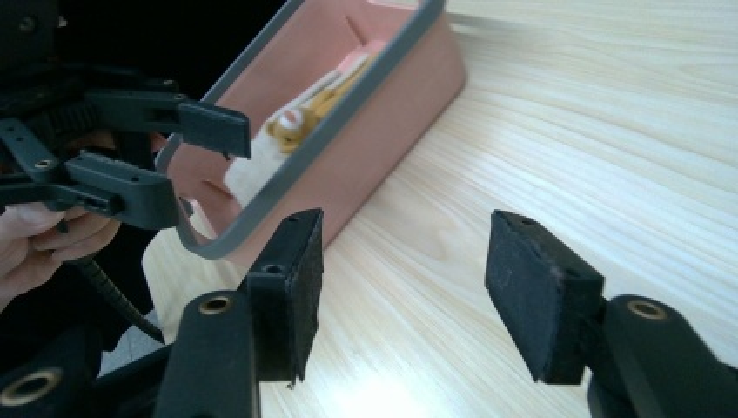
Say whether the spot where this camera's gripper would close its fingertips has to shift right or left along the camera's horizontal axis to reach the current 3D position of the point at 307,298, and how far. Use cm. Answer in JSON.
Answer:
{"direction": "left", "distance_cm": 2.1}

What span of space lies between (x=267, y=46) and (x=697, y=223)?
1.241 ft

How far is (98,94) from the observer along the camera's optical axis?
0.641ft

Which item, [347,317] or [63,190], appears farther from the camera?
[347,317]

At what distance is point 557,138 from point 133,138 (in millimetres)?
264

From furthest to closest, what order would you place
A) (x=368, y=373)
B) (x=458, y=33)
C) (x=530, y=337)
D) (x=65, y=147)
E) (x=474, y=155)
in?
(x=458, y=33), (x=474, y=155), (x=368, y=373), (x=65, y=147), (x=530, y=337)

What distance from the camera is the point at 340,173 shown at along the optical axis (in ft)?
0.93

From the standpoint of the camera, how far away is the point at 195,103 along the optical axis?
202 mm

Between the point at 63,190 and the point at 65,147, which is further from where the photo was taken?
the point at 65,147

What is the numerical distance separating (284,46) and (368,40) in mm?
95

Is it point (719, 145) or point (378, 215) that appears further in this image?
point (378, 215)

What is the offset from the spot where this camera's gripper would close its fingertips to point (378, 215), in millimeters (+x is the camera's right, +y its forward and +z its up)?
(-1, 195, 2)

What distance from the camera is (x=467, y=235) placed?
0.845 ft

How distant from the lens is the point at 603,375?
0.06m

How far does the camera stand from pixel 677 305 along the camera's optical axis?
0.594 ft

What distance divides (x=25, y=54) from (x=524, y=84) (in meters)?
0.31

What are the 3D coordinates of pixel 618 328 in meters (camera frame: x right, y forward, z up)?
(0.039, 0.059, -0.019)

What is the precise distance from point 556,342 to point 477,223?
0.635 feet

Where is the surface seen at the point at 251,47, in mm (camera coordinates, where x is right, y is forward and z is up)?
(-118, 380, 162)

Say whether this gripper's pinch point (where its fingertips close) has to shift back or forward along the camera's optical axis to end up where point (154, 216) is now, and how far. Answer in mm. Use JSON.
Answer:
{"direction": "forward", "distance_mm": 33}

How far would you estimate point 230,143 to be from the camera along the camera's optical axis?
0.674 feet

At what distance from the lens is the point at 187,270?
0.41 metres

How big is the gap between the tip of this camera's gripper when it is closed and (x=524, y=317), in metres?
0.04

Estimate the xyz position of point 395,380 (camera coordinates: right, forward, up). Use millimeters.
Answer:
(17, 237, -108)

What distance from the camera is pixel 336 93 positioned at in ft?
1.15

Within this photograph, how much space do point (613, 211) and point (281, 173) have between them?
20.2 centimetres

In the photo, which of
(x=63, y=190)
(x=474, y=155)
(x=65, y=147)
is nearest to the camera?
(x=63, y=190)
